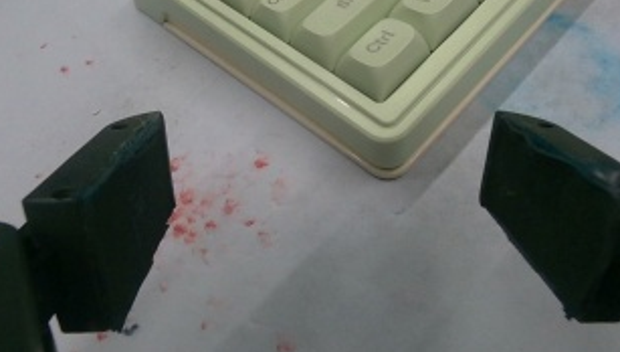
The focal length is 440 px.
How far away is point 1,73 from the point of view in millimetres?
197

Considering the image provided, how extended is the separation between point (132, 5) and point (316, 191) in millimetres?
136

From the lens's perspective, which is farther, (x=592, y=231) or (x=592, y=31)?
(x=592, y=31)

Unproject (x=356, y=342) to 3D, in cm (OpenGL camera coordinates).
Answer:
(1.2, -4.3, -11.5)

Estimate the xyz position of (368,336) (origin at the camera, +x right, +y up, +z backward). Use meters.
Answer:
(0.015, -0.042, -0.115)

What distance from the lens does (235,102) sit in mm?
161

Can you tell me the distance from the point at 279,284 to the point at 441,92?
71 mm

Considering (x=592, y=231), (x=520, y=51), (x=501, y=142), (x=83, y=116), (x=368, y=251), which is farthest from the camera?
(x=83, y=116)

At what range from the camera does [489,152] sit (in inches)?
3.95

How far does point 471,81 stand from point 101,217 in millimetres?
107

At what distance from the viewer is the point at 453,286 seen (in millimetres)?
116

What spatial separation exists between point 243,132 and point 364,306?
0.072m

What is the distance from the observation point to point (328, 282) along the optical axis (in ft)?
0.405

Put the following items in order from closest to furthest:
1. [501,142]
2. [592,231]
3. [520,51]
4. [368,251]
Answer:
[592,231]
[501,142]
[368,251]
[520,51]

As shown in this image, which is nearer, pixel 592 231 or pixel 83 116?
pixel 592 231

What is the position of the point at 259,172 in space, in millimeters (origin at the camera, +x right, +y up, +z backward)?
(-17, 1, -145)

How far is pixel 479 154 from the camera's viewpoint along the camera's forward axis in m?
0.132

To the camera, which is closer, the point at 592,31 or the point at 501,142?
the point at 501,142

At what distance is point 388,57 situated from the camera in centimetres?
11.9

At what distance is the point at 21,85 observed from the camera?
19.1cm

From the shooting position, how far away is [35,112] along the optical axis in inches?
7.10

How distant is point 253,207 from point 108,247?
6.6 centimetres
